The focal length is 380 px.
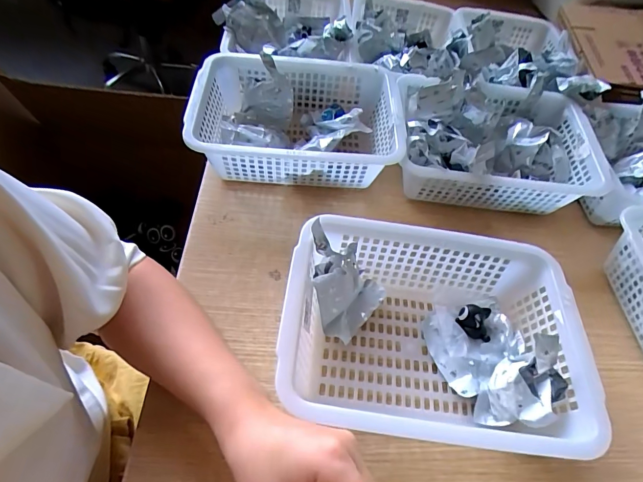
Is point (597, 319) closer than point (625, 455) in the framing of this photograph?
No

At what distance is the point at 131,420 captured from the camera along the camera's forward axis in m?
0.435

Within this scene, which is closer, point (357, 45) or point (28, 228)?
point (28, 228)

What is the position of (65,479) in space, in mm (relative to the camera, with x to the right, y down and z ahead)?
(-180, 168, 270)

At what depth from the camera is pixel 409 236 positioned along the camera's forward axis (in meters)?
0.393

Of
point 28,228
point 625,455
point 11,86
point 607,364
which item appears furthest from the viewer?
point 11,86

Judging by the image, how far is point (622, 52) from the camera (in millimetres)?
656

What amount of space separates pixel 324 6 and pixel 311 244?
26.84 inches

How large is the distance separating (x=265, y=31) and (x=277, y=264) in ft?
1.287

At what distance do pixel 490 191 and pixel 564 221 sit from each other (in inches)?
6.11

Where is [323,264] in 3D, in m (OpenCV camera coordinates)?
(0.002, 0.025, 0.401)

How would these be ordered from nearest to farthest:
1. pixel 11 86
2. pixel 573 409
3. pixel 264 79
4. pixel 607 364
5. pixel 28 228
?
pixel 28 228, pixel 573 409, pixel 607 364, pixel 264 79, pixel 11 86

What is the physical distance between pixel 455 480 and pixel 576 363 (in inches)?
5.84

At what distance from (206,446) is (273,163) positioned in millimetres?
307

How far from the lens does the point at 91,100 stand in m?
1.067

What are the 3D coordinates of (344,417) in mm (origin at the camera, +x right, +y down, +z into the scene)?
(17, 129, 279)

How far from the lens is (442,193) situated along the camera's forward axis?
50.8cm

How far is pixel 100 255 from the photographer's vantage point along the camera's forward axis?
1.077 ft

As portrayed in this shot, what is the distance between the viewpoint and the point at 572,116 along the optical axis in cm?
54.8

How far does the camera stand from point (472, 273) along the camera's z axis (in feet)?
1.384

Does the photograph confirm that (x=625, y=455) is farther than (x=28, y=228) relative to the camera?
Yes

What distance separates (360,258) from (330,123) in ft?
0.743

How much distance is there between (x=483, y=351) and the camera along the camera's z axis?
39.4cm
